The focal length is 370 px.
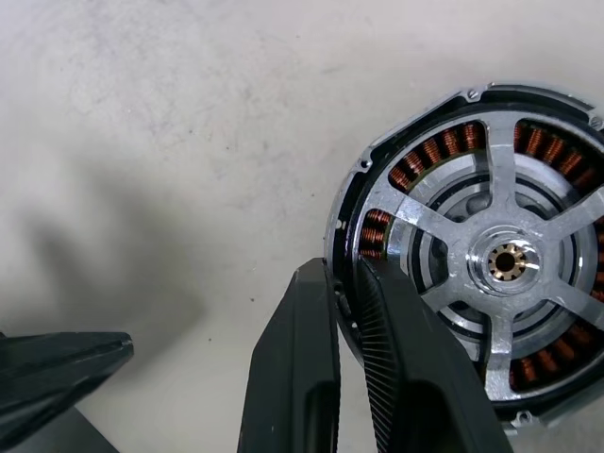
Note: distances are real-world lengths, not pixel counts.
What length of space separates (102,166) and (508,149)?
0.533 ft

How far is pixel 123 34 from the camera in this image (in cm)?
18.0

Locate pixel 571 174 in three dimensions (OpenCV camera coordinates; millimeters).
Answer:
(68, -13, 91)

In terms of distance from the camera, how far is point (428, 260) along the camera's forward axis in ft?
0.323

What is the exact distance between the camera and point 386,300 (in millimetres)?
71

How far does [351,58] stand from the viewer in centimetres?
15.1

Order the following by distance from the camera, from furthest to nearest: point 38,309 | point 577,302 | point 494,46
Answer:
point 38,309, point 494,46, point 577,302

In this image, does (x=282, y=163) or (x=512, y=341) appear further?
(x=282, y=163)

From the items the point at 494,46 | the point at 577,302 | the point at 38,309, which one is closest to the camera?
the point at 577,302

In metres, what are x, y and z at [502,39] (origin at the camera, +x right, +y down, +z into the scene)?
(0.076, -0.069, 0.136)

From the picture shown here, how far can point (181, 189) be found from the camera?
0.159 meters

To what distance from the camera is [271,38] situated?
0.526ft

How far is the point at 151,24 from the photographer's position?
177 mm

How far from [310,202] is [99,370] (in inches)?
3.59

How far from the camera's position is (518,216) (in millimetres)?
89

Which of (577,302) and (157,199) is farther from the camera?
(157,199)

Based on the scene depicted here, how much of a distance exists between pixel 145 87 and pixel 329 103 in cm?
8.7

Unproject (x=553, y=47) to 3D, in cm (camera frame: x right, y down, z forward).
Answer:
(9.2, -6.4, 13.2)

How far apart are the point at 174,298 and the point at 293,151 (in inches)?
3.03

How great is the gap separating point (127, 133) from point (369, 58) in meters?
0.112

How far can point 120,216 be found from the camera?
16.4cm

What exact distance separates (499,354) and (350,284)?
39 millimetres

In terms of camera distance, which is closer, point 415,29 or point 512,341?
point 512,341
